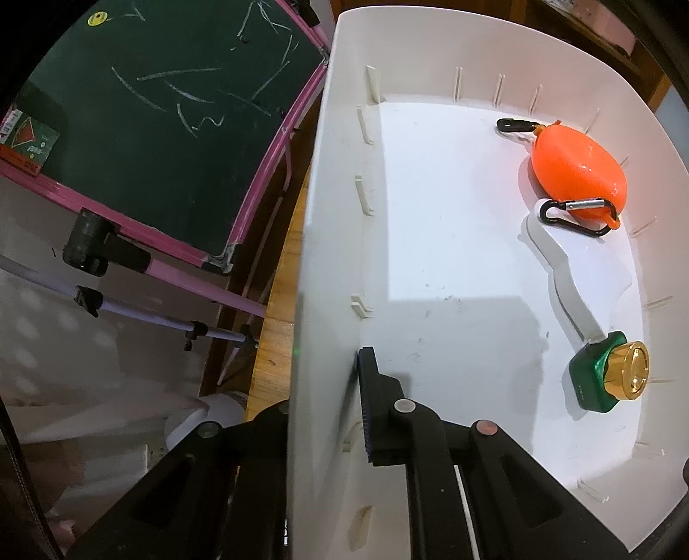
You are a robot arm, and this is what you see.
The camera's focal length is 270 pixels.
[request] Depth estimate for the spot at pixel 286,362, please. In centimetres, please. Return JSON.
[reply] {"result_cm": 14.1}
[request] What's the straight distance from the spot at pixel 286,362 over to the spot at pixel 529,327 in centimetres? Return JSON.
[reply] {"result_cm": 14.0}
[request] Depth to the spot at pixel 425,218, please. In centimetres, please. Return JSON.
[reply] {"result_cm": 14.8}
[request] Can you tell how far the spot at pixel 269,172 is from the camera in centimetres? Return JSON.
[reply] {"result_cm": 36.1}
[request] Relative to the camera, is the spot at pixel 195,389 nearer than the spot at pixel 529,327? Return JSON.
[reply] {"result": false}
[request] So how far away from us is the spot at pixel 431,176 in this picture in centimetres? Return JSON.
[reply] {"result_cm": 15.4}
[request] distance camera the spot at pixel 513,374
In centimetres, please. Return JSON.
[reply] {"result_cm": 11.9}
